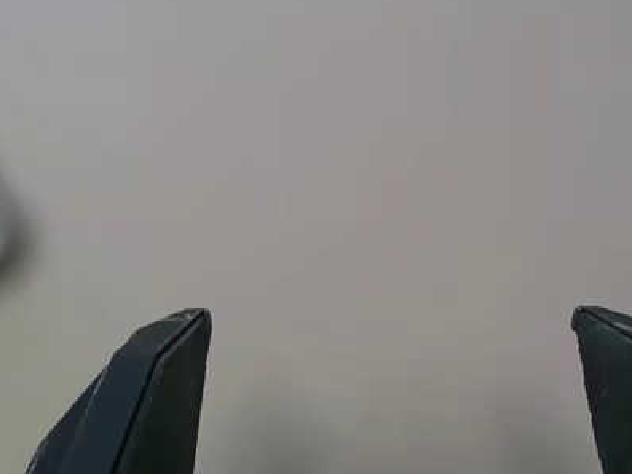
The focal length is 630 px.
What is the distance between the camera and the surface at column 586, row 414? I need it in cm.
19.0 cm, roughly.

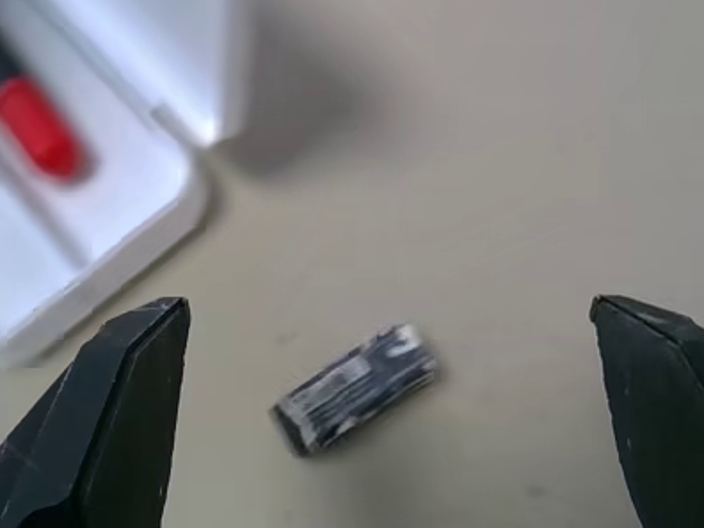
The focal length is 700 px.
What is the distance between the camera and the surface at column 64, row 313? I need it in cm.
19.6 cm, roughly.

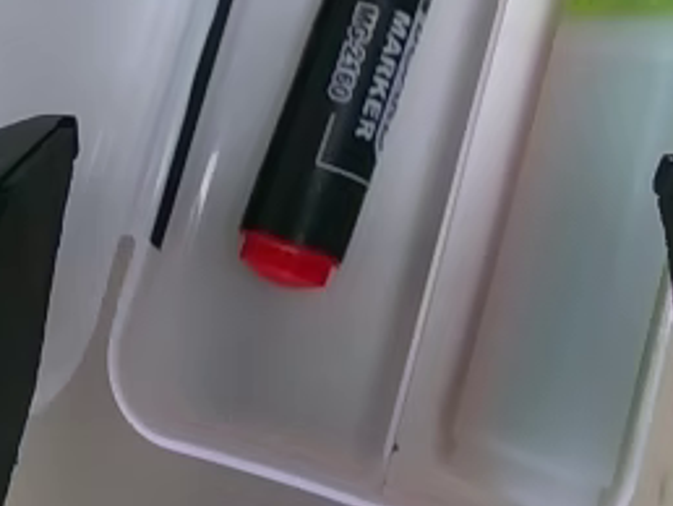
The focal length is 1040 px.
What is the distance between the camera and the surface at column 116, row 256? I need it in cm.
17.7 cm, roughly.

